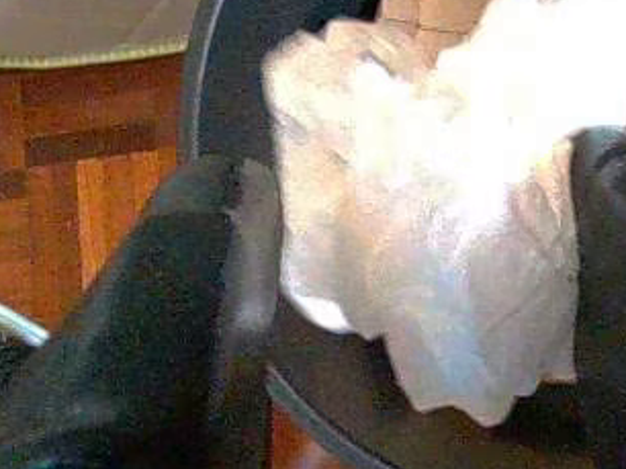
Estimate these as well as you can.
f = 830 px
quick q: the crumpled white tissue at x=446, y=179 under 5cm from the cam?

No.

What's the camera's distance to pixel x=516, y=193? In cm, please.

Roughly 9.4cm.

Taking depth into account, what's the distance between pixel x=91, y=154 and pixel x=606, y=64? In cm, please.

Roughly 62.1cm.

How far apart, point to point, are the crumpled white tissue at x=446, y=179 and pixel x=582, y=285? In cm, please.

Roughly 2.0cm.

